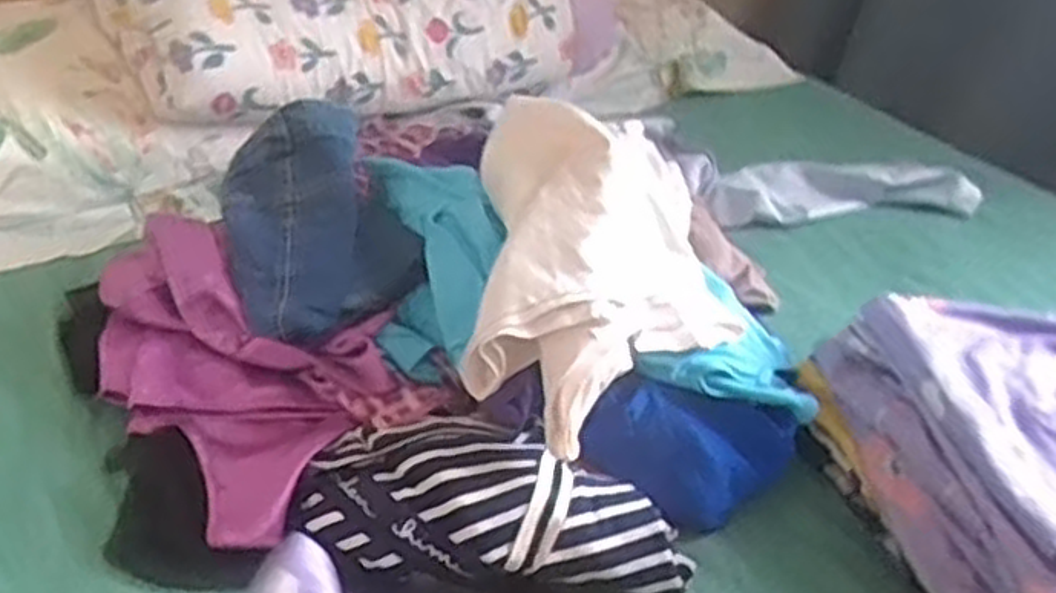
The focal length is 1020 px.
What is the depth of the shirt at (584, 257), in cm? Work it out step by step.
Edge pixels: (566, 101), (566, 460)
Real size ≈ 26.5 cm
Size in pixels = 460 − 101 = 359 px
Depth = focal length × real size / size in pixels = 1020 × 26.5 / 359 = 75.3 cm
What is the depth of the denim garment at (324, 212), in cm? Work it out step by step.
Edge pixels: (276, 110), (379, 311)
Real size ≈ 18.4 cm
Size in pixels = √((379 − 276)² + (311 − 110)²) = 226 px
Depth = focal length × real size / size in pixels = 1020 × 18.4 / 226 = 83.0 cm
